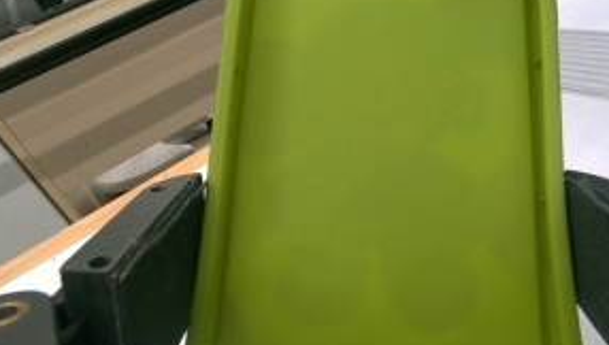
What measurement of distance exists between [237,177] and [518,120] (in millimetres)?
61

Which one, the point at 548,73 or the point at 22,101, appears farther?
the point at 22,101

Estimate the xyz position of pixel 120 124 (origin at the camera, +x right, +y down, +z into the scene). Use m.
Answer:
(-0.542, -0.142, 1.402)

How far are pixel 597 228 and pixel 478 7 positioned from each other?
0.181ft

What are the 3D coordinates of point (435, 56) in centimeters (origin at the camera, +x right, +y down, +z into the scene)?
(2.9, -2.6, 10.1)

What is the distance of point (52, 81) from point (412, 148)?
4.576 ft

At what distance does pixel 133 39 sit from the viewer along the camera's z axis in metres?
1.337

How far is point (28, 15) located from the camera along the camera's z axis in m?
1.788

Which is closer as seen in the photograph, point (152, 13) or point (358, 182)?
point (358, 182)

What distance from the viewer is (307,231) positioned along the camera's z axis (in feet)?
0.311

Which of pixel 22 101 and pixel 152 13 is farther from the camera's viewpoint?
pixel 22 101

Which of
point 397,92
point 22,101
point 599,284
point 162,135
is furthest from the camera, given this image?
point 162,135

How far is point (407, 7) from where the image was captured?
0.345 feet

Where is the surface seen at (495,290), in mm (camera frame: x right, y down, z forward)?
(37, 23, 88)

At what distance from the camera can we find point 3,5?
1.799m

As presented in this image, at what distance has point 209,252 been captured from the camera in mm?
90

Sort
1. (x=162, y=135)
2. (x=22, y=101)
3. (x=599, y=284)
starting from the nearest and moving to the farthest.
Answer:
(x=599, y=284)
(x=22, y=101)
(x=162, y=135)

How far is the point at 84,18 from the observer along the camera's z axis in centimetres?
125.3

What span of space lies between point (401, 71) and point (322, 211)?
36 mm

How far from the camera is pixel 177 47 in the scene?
1399mm

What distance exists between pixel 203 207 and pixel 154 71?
140.3 cm

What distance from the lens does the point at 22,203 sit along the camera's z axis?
132.2cm
